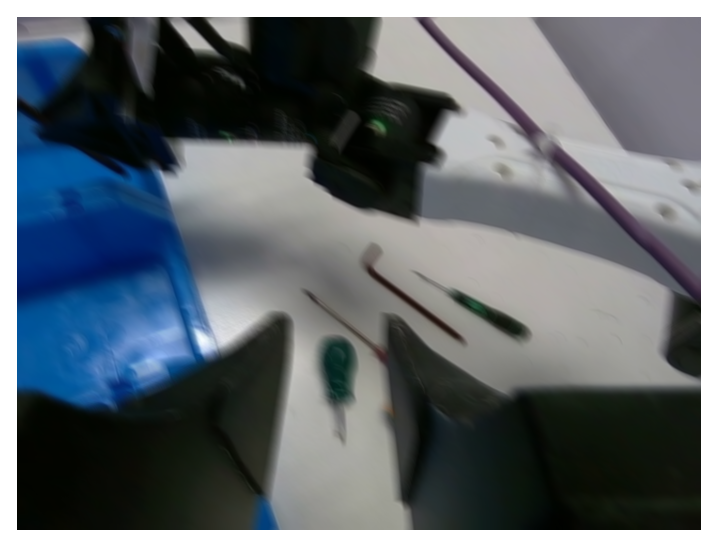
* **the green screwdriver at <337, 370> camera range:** 15.9 inches
